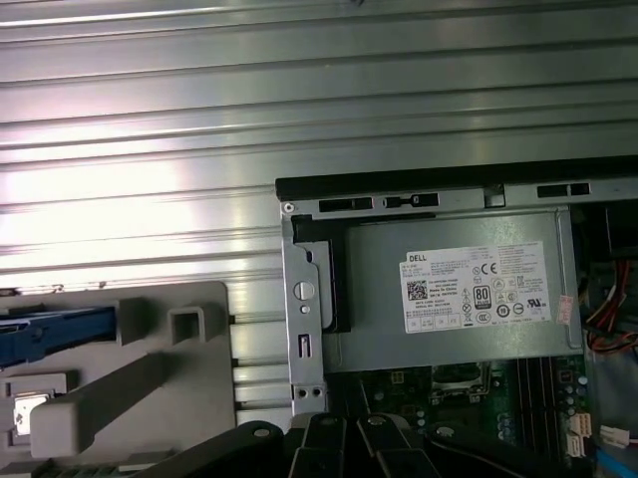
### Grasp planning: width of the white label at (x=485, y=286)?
4.1 cm

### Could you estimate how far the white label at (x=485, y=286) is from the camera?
20.7 cm

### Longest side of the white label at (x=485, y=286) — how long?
7.7 cm

